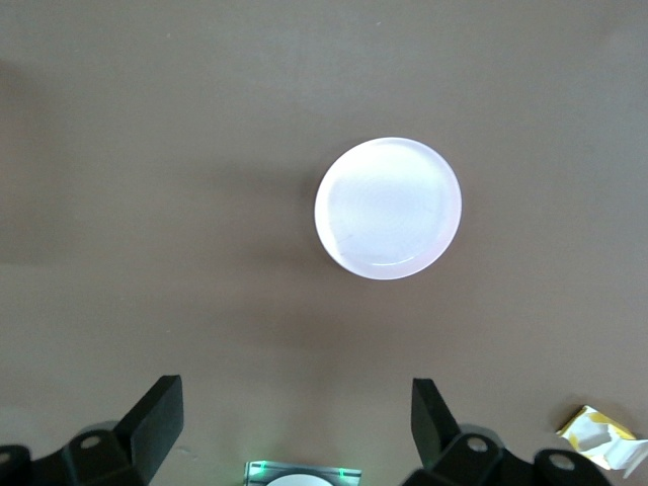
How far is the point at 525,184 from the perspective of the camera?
505mm

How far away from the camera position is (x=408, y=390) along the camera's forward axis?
60.8 cm

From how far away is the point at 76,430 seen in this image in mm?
628

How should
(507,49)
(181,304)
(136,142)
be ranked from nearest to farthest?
(507,49) < (136,142) < (181,304)

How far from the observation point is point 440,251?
20.35 inches

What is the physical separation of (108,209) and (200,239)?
12.4cm

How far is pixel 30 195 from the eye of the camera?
1.651 feet

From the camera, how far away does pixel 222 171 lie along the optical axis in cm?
49.6

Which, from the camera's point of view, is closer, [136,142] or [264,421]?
[136,142]

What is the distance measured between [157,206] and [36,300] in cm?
23.4

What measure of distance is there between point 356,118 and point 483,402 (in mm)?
477

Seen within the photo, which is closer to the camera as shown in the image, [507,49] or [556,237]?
[507,49]

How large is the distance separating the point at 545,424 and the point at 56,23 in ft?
2.88

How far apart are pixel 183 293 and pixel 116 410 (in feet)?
0.80

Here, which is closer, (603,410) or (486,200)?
(486,200)

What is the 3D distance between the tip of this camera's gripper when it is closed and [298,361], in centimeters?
44.2

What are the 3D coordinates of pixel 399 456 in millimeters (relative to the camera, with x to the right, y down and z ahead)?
(122, 354, 652)

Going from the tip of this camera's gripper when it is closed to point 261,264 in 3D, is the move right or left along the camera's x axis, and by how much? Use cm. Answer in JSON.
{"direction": "left", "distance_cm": 7.8}

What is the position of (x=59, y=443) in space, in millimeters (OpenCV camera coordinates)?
(-438, 327, 636)

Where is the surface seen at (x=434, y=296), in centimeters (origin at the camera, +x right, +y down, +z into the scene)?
(15.3, 7.3, 55.5)

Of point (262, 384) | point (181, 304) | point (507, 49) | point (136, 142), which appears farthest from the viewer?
point (262, 384)

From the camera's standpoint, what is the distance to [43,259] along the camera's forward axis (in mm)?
531

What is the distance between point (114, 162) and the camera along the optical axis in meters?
0.49

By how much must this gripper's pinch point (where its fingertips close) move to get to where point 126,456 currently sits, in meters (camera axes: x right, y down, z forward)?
(-0.045, 0.000, -0.055)

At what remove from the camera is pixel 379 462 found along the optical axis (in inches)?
25.80

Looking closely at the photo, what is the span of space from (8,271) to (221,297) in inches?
11.58

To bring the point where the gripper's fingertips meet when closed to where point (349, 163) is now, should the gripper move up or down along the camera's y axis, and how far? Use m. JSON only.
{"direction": "up", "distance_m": 0.160}
